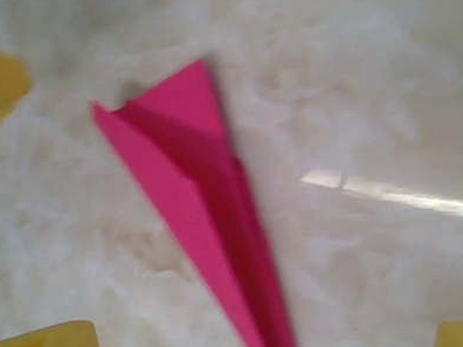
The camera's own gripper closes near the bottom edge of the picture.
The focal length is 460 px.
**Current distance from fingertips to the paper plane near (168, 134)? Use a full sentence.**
The gap from the gripper tips to the paper plane near (168, 134) is around 161 mm.

